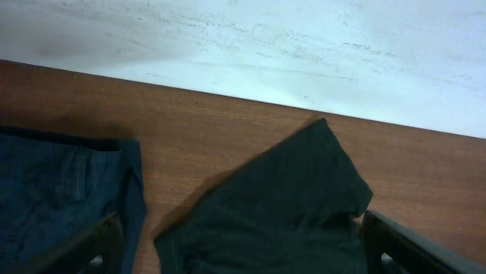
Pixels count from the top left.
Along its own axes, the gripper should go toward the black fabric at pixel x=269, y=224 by 3 centimetres right and 16 centimetres down.
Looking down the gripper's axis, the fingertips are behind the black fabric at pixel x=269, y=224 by 16 centimetres.
